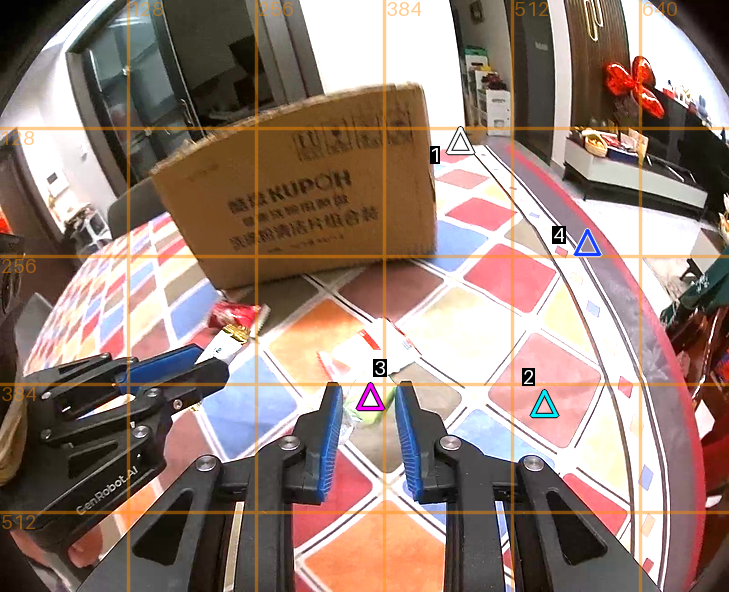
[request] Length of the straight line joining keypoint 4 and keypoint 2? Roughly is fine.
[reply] 195 mm
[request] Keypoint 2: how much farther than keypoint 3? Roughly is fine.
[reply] Just about 34 mm.
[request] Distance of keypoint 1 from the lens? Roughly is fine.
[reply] About 1073 mm.
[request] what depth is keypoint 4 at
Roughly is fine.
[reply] 224 mm, roughly.
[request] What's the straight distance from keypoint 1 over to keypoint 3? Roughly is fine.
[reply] About 1343 mm apart.
